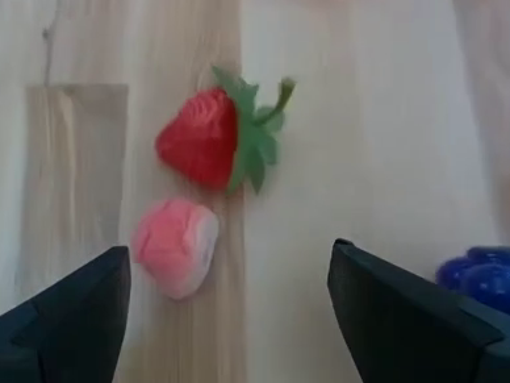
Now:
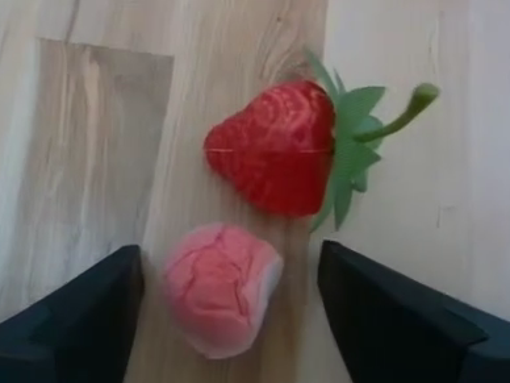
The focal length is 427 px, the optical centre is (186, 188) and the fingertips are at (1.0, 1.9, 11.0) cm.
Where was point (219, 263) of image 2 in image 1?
[166, 222]
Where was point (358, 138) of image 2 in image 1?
[255, 123]
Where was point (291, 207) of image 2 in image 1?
[215, 179]
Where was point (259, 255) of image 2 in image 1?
[194, 214]
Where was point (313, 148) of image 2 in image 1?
[222, 134]
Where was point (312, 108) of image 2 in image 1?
[219, 107]
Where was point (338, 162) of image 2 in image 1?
[241, 142]
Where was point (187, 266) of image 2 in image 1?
[144, 227]
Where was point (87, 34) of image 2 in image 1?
[60, 77]
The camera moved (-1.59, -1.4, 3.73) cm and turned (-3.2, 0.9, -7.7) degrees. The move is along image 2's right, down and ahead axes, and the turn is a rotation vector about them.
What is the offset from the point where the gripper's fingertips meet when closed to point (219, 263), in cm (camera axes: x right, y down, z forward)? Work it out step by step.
In image 1: (166, 222)
Lens distortion: small
Without the rotation = (166, 222) rotated by (3.2, -0.9, 7.7) degrees = (157, 195)
Shift in y = 195 - 263 = -68 px
Pixels from centre = 195 - 188 = 7 px
Depth = (focal length × move down - pixels from centre × move ahead) / shift = (427 × (-1.4) - 7 × 3.73) / (-68) = (-597.8 - 26.11) / (-68) = -623.91 / (-68) = 9.2 cm
Right of the camera = (x - centre x) × depth / focal length = (219 - 186) × 9.2 / 427 = 0.7 cm
Down from the camera = (y - centre y) × depth / focal length = (263 - 188) × 9.2 / 427 = 1.6 cm
From the fingertips = (right, down, depth) - fingertips = (0.7, 1.6, 9.2) - (1.0, 1.9, 11.0) = (-0.3, -0.3, -1.8) cm
Would closing now pinch that exact spot? yes
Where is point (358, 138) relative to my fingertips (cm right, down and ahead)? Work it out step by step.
In image 1: (255, 123)
Lens distortion: small
Without the rotation = (255, 123) rotated by (3.2, -0.9, 7.7) degrees = (259, 108)
Shift in x = 259 - 358 = -99 px
Pixels from centre = 259 - 186 = 73 px
Depth = (focal length × move right - pixels from centre × move ahead) / shift = (427 × (-1.59) - 73 × 3.73) / (-99) = (-678.93 - 272.29) / (-99) = -951.22 / (-99) = 9.6 cm
Right of the camera = (x - centre x) × depth / focal length = (358 - 186) × 9.6 / 427 = 3.9 cm
Down from the camera = (y - centre y) × depth / focal length = (138 - 188) × 9.6 / 427 = -1.1 cm
From the fingertips = (right, down, depth) - fingertips = (3.9, -1.1, 9.6) - (1.0, 1.9, 11.0) = (2.9, -3.0, -1.4) cm
Would closing now pinch that exact spot? no
